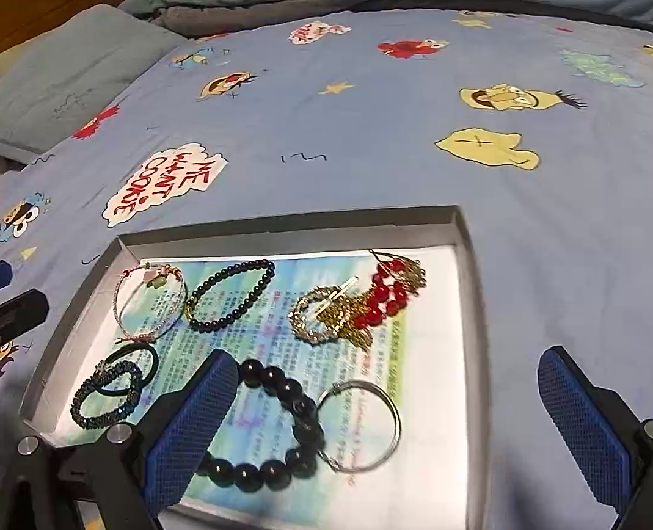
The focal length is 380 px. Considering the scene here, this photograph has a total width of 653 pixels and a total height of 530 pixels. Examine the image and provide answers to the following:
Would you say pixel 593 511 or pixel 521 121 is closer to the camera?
pixel 593 511

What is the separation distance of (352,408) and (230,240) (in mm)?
158

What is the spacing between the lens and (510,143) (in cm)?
31.6

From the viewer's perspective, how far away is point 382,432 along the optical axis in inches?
6.78

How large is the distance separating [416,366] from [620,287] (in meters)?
0.143

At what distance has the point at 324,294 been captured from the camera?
243 mm

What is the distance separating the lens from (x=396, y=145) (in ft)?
1.160

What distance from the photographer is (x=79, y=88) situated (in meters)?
0.705

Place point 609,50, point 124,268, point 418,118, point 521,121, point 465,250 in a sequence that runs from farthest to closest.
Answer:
point 609,50 → point 418,118 → point 521,121 → point 124,268 → point 465,250

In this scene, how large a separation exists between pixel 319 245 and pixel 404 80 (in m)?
0.338

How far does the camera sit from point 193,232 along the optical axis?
28.5 centimetres

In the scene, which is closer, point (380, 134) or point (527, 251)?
point (527, 251)

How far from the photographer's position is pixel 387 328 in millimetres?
214

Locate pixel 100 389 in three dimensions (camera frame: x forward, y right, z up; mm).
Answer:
(230, -169, -91)

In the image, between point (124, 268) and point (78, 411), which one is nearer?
point (78, 411)

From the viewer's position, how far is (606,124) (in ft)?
1.027

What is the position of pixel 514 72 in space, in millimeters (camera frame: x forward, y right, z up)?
(444, 265, 281)

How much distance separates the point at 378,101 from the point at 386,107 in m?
0.024

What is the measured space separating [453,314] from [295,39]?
759 millimetres

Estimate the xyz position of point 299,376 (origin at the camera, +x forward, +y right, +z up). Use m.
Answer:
(0.208, -0.016, -0.063)

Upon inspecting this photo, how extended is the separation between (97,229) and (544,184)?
461mm

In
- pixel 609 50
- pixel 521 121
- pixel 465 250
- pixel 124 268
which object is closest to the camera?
pixel 465 250

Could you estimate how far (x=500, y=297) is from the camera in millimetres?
207
